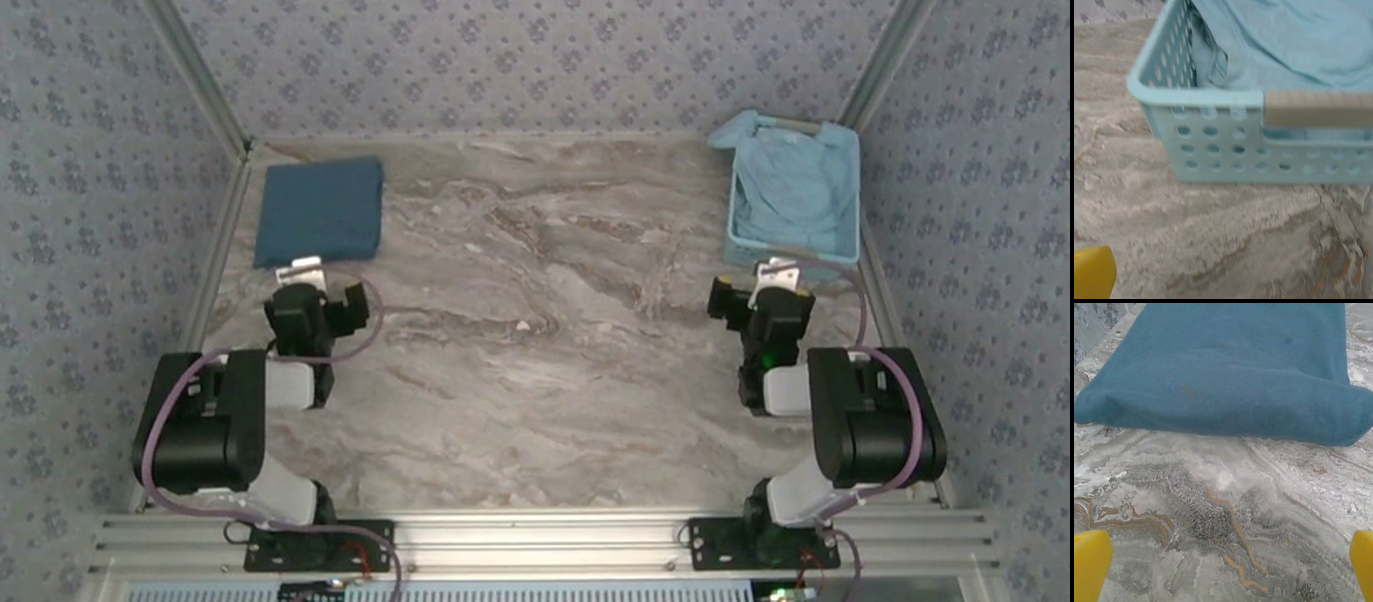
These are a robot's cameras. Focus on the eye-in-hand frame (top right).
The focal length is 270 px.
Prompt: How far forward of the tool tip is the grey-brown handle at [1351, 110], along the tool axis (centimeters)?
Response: Approximately 4.5 centimeters.

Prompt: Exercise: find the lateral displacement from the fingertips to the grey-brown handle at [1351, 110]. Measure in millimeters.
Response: Just about 45 millimeters to the right.

